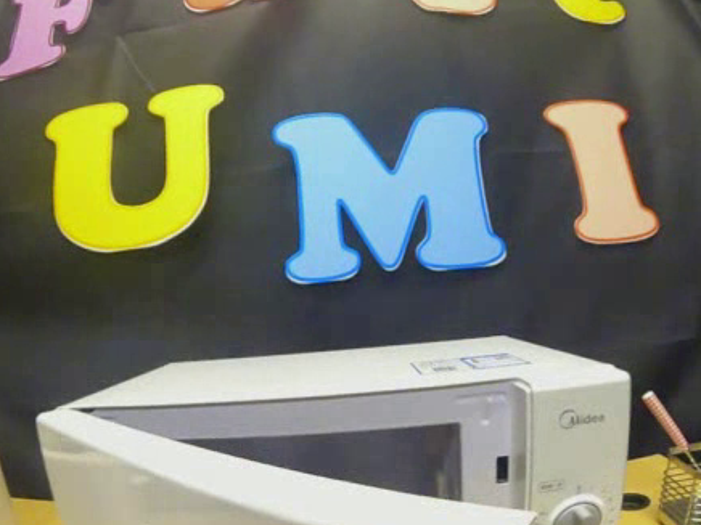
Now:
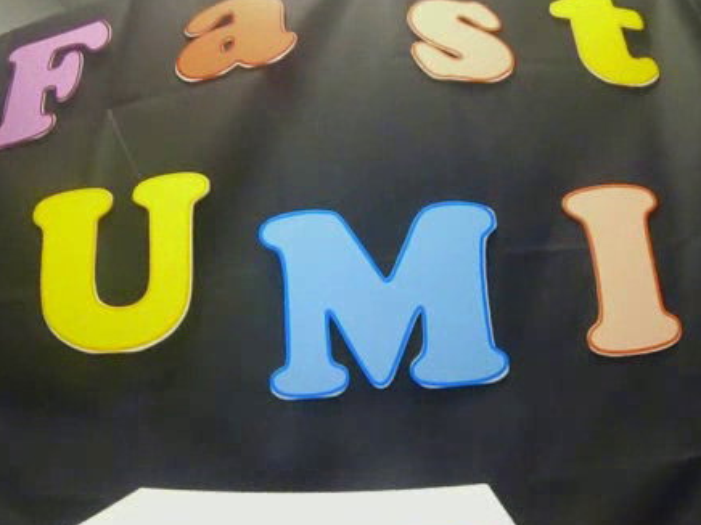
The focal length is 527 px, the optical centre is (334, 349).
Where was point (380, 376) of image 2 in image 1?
[389, 259]
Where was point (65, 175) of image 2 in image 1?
[75, 96]
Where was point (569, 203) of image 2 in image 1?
[551, 114]
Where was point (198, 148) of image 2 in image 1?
[209, 67]
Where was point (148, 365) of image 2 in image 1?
[161, 263]
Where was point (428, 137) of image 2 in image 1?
[422, 57]
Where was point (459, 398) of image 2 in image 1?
[461, 281]
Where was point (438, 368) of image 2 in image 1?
[441, 252]
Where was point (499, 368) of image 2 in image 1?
[497, 253]
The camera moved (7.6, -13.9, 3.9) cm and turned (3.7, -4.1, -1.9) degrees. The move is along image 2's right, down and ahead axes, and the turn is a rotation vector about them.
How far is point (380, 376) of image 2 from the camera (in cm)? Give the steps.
In image 1: (389, 259)
Lens distortion: too large to triangulate
Depth: about 71.7 cm
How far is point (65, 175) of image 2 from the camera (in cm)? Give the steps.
In image 1: (75, 96)
Lens distortion: too large to triangulate
Depth: about 77.3 cm
